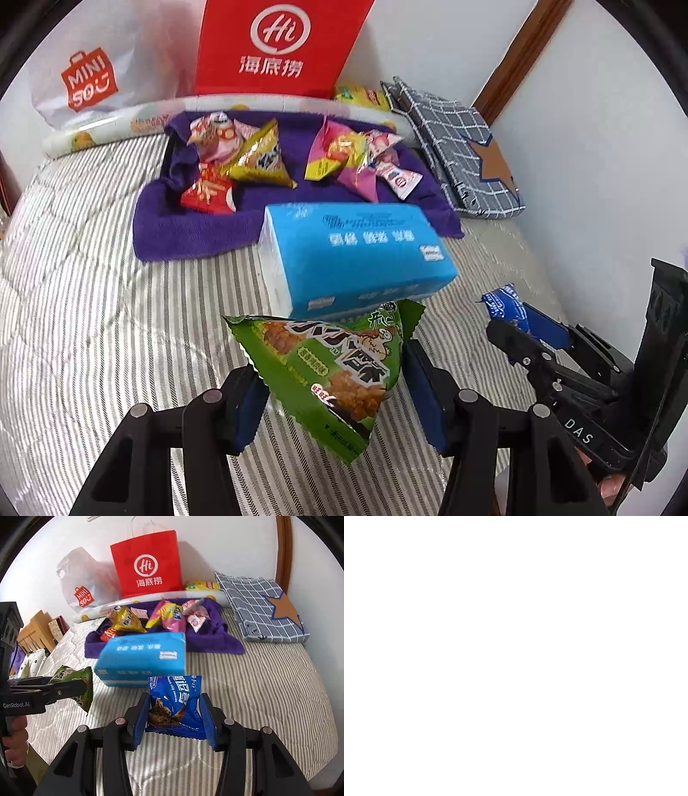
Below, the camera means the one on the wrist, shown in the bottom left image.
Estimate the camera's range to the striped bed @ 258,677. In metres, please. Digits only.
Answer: 0.216
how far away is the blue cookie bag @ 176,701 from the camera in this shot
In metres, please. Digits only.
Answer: 0.107
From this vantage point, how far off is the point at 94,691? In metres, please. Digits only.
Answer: 0.231
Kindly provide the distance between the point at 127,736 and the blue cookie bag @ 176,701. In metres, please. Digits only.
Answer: 0.052
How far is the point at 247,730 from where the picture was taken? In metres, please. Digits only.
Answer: 0.069
